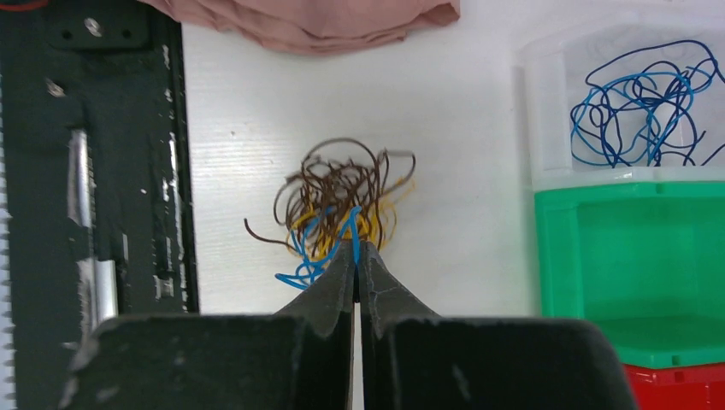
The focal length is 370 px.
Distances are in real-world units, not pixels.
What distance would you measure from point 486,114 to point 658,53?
137 millimetres

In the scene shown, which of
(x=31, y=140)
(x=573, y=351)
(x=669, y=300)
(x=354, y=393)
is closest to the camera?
(x=573, y=351)

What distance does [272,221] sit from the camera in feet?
0.932

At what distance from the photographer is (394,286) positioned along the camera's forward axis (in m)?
0.096

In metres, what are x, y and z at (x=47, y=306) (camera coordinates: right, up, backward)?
(-0.218, -0.070, -0.255)

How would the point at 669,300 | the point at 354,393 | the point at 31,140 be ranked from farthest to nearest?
the point at 669,300
the point at 31,140
the point at 354,393

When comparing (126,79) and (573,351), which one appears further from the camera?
(126,79)

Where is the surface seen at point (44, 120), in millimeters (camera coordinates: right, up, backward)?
(-227, 62, -262)

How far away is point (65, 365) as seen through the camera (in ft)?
0.833

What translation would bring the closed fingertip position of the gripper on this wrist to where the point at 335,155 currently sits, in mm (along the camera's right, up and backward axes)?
(-18, 58, -145)

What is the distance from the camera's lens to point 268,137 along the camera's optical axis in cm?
28.9

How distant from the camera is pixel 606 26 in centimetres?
25.9

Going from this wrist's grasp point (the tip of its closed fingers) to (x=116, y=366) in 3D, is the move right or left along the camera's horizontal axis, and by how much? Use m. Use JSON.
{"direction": "left", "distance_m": 0.019}

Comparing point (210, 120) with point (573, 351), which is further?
point (210, 120)

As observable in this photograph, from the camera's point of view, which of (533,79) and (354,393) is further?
(533,79)

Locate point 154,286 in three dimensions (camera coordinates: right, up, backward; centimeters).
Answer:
(-15.1, -5.9, -26.8)

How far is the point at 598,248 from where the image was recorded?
318 millimetres

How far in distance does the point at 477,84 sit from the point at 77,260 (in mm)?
339

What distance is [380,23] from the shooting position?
0.298m

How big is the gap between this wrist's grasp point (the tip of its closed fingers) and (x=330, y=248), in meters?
0.133

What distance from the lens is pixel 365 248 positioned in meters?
0.133

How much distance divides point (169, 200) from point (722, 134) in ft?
1.469

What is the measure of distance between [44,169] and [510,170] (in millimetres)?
358

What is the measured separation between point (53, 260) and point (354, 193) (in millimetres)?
218

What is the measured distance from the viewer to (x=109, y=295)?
0.860 ft

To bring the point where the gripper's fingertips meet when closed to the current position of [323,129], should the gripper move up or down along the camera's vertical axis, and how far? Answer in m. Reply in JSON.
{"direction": "up", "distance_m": 0.078}

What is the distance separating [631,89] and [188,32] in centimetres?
37.8
